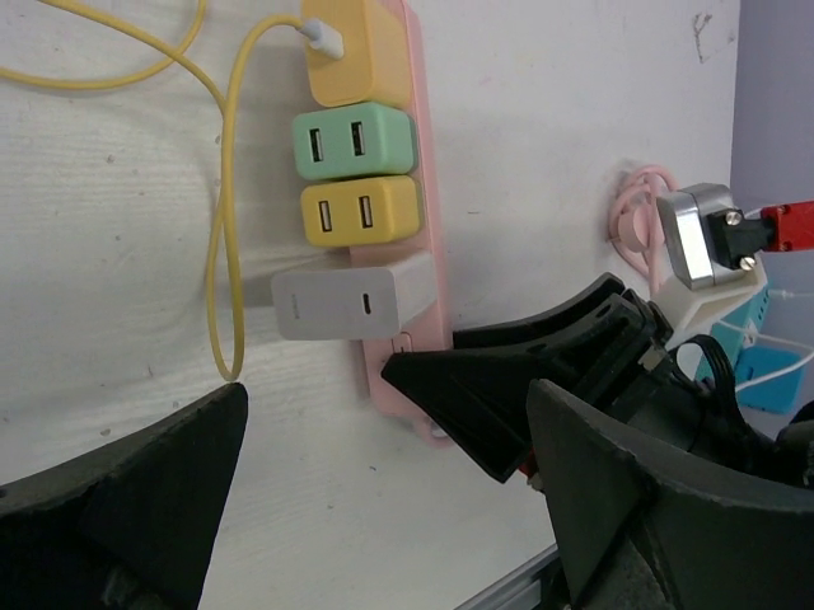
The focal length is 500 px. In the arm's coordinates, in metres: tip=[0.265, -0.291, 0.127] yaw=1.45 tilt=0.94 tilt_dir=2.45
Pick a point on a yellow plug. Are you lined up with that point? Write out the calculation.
Yellow plug: at (372, 210)
Spot straight below the gripper: (253, 340)
Offset right in the image ≈ 0.024 m
Offset up in the image ≈ 0.058 m
Image right, in the arm's axes = (cos(yaw), sin(yaw)) = (cos(1.45), sin(1.45)) = (0.121, 0.993)
Image up, in the arm's axes = (-sin(yaw), cos(yaw)) = (-0.993, 0.121)
Move = offset right × image right + offset up × image up = 0.024 × (0.121, 0.993) + 0.058 × (-0.993, 0.121) = (-0.055, 0.031) m
New position = tip + move = (0.265, -0.291) + (-0.055, 0.031) = (0.210, -0.260) m
Distance to move = √((-0.055)² + 0.031²) = 0.063 m
Lined up (within 0.02 m)? 0.063 ≥ 0.02, so no
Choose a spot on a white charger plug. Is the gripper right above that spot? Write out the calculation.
White charger plug: at (326, 299)
Spot straight below the gripper: (253, 340)
Offset right in the image ≈ 0.009 m
Offset up in the image ≈ 0.023 m
Image right, in the arm's axes = (cos(yaw), sin(yaw)) = (cos(1.45), sin(1.45)) = (0.121, 0.993)
Image up, in the arm's axes = (-sin(yaw), cos(yaw)) = (-0.993, 0.121)
Move = offset right × image right + offset up × image up = 0.009 × (0.121, 0.993) + 0.023 × (-0.993, 0.121) = (-0.022, 0.012) m
New position = tip + move = (0.265, -0.291) + (-0.022, 0.012) = (0.243, -0.279) m
Distance to move = √((-0.022)² + 0.012²) = 0.025 m
Lined up (within 0.02 m)? 0.025 ≥ 0.02, so no
